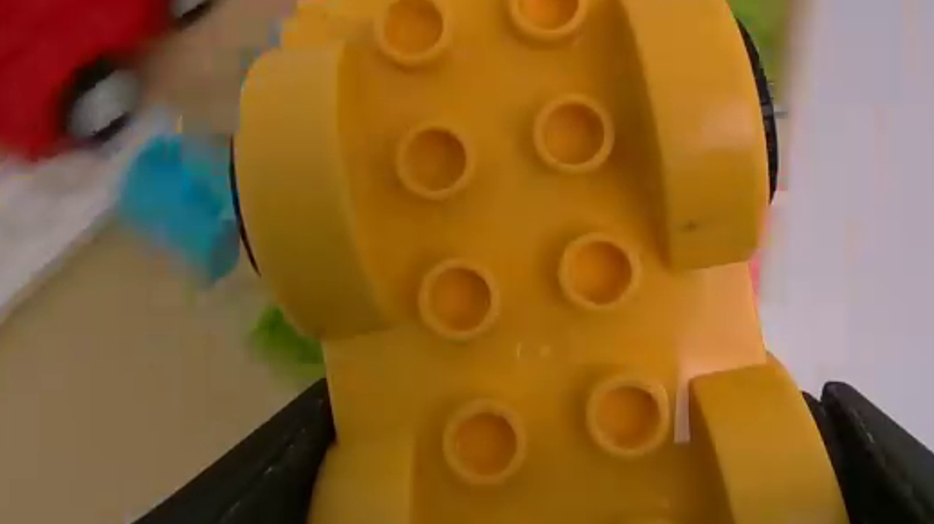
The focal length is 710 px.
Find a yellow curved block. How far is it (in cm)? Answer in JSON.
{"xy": [756, 424], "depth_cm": 7.5}
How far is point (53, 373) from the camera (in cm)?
20.5
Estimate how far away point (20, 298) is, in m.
0.202
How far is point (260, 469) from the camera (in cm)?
7.0
